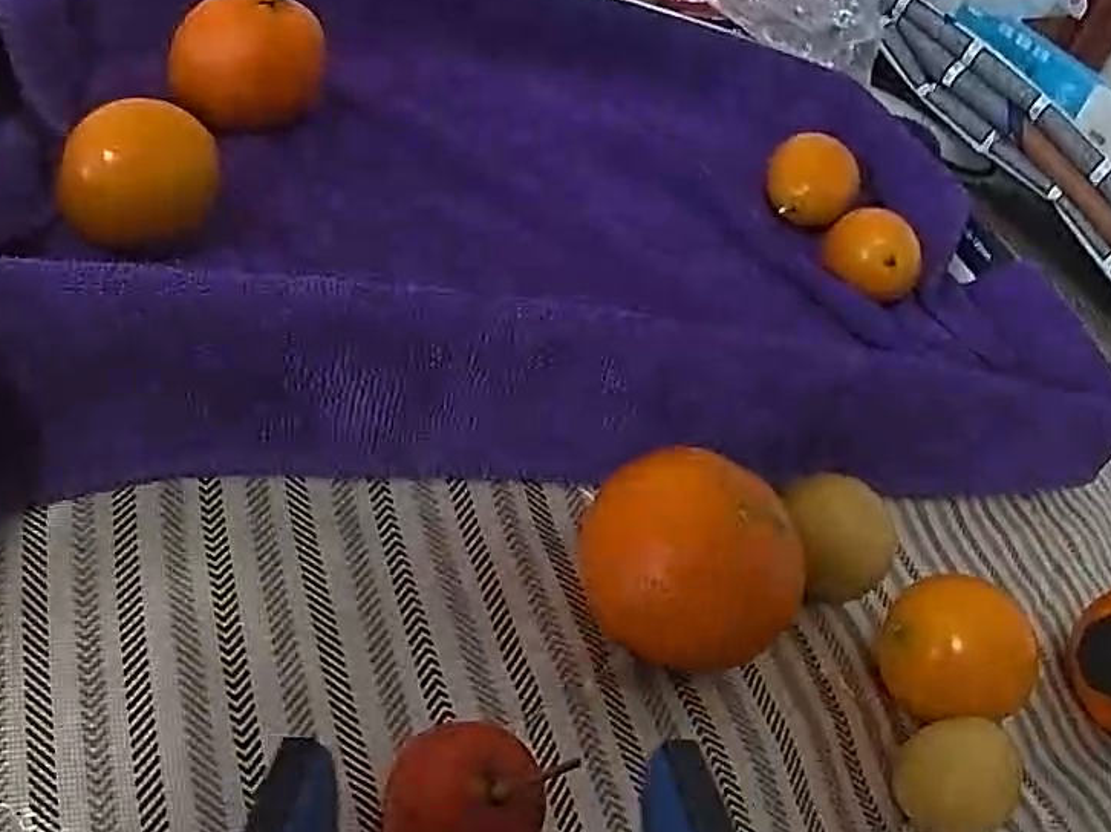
If the small red fruit @ (465, 791) were pushed toward the left edge of the photo, would it get horizontally farther from the large round orange @ (695, 571)? -> Yes
Wiping the photo from its right edge toward its left edge, which gets reached sooner, the large round orange @ (695, 571) or the small red fruit @ (465, 791)? -> The large round orange
